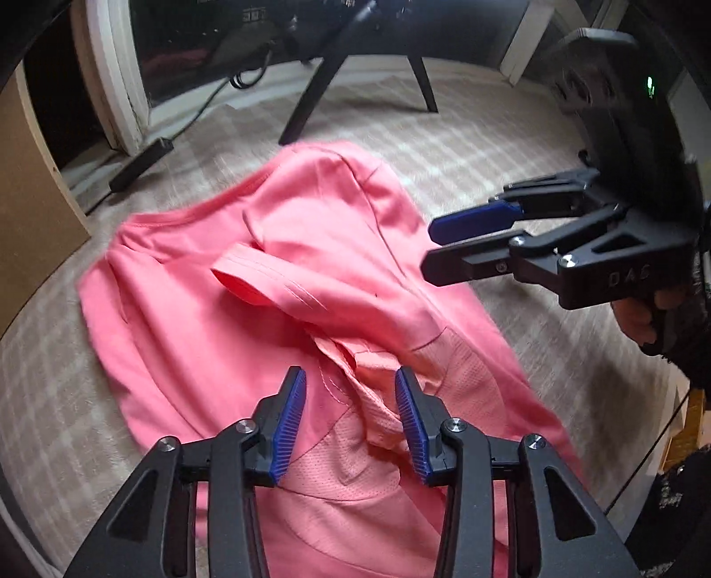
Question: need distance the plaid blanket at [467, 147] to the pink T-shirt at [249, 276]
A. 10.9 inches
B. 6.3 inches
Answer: A

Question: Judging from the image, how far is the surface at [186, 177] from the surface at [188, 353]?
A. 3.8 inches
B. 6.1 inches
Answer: B

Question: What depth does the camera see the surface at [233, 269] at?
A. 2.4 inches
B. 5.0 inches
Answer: B

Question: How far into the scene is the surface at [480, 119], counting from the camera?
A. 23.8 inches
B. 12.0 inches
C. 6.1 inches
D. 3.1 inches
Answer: B

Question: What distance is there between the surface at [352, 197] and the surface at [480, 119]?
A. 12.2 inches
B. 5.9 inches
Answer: A

